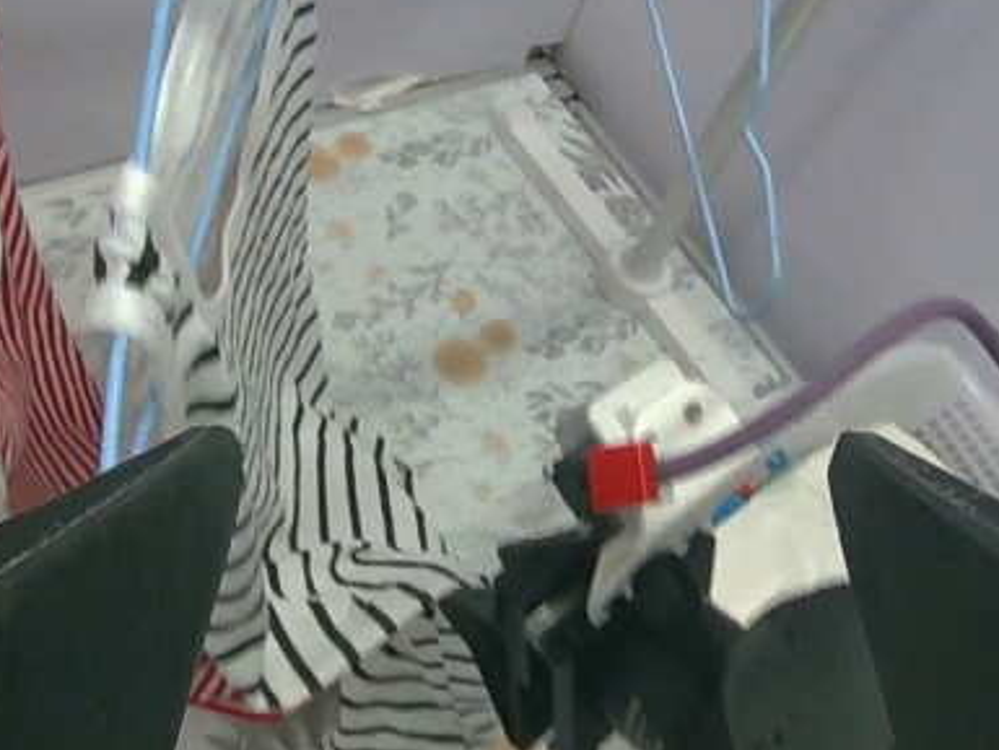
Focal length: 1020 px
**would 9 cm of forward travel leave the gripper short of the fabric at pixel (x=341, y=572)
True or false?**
true

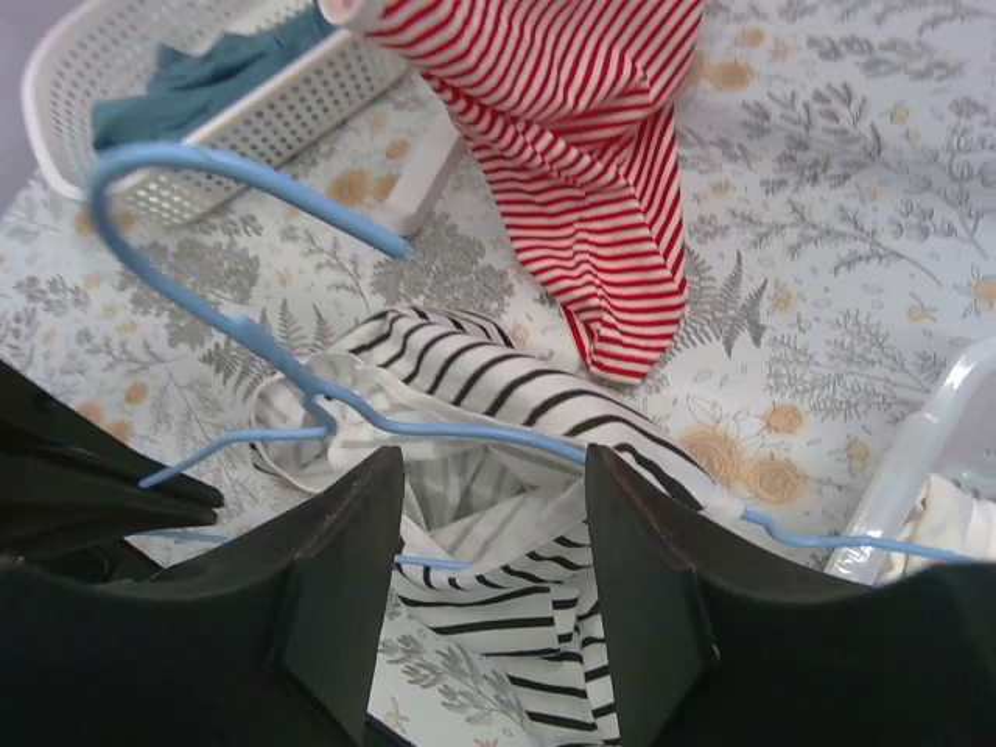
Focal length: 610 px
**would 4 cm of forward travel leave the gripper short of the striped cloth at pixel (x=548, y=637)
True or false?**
false

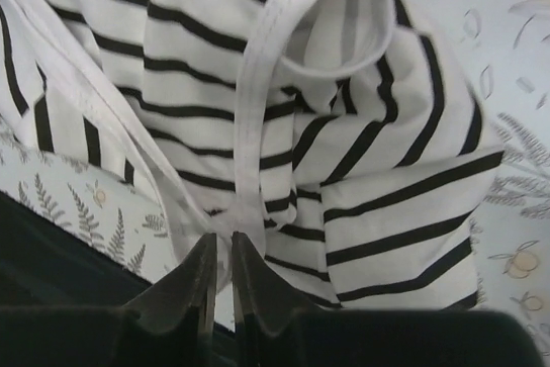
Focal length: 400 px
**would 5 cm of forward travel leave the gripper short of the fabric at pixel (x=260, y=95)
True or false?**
false

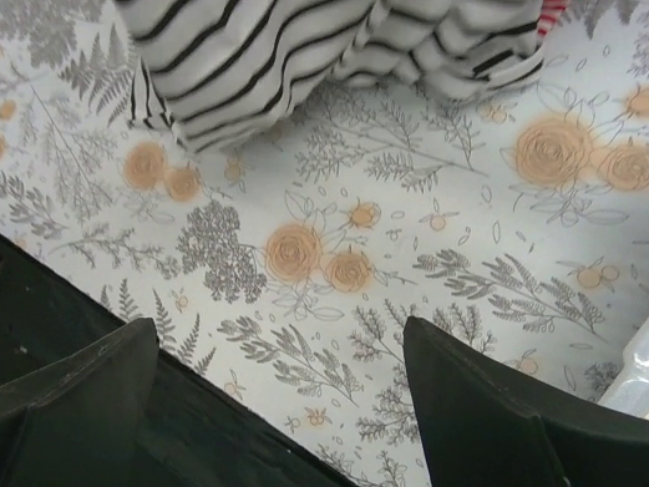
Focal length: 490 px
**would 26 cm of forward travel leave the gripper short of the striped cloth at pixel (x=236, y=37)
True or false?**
false

